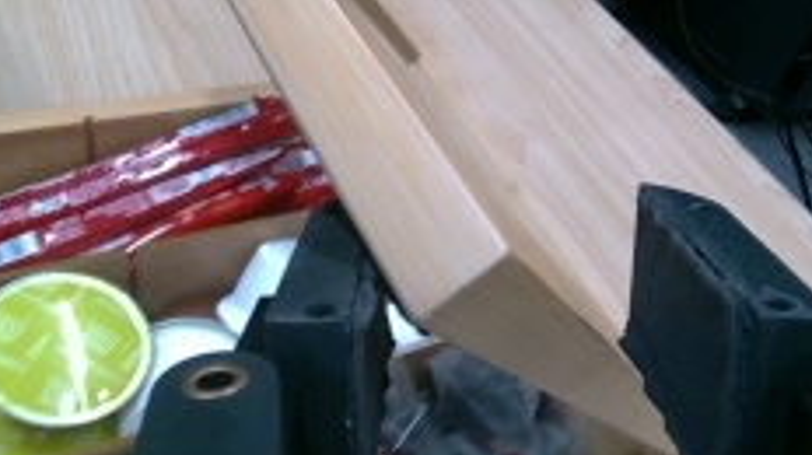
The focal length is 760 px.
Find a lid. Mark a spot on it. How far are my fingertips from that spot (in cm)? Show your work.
Where the fingertips would meet: pixel (506, 236), depth ≈ 11.2 cm
Lid: pixel (57, 355), depth ≈ 23.6 cm
Forward = object depth − fingertip depth = 23.6 − 11.2 = 12.4 cm
Right of the fingertips ≈ -13.0 cm
Down from the fingertips ≈ 4.4 cm
Straight-line distance = √(forward² + right² + down²) = √(12.4² + (-13.0)² + 4.4²) = 18.5 cm
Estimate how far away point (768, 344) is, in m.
0.070
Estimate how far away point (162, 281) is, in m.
0.282
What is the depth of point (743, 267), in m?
0.079
